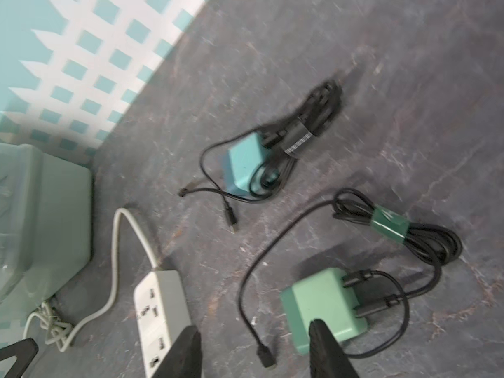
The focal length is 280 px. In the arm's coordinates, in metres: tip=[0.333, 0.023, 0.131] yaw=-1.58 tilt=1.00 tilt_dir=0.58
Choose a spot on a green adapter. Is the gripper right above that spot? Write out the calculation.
Green adapter: at (317, 297)
Spot straight below the gripper: (367, 321)
Offset right in the image ≈ -0.026 m
Offset up in the image ≈ 0.013 m
Image right, in the arm's axes = (cos(yaw), sin(yaw)) = (cos(-1.58), sin(-1.58)) = (-0.009, -1.000)
Image up, in the arm's axes = (-sin(yaw), cos(yaw)) = (1.000, -0.009)
Move = offset right × image right + offset up × image up = -0.026 × (-0.009, -1.000) + 0.013 × (1.000, -0.009) = (0.013, 0.026) m
New position = tip + move = (0.333, 0.023) + (0.013, 0.026) = (0.346, 0.049) m
Distance to move = √(0.013² + 0.026²) = 0.029 m
Lined up (within 0.02 m)? 0.029 ≥ 0.02, so no
